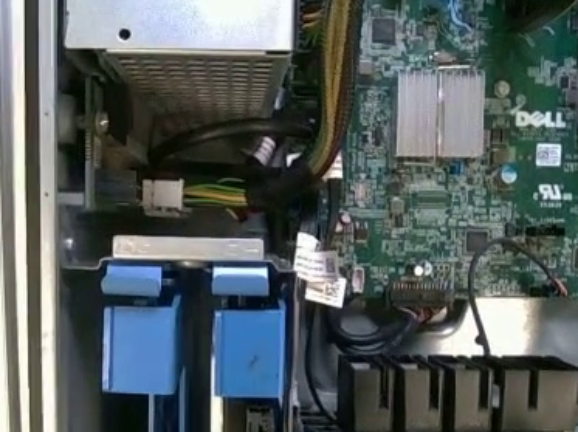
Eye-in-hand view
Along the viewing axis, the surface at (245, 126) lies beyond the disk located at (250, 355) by 5.6 centimetres.
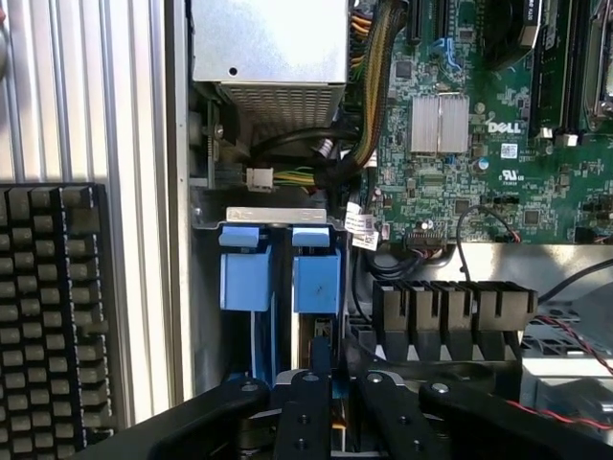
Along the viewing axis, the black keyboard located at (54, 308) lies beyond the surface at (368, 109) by 8.1 centimetres.
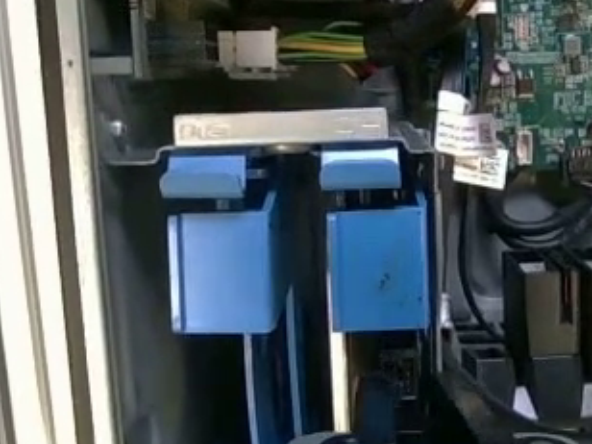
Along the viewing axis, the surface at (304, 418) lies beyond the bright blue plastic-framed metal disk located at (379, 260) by 5.3 centimetres.
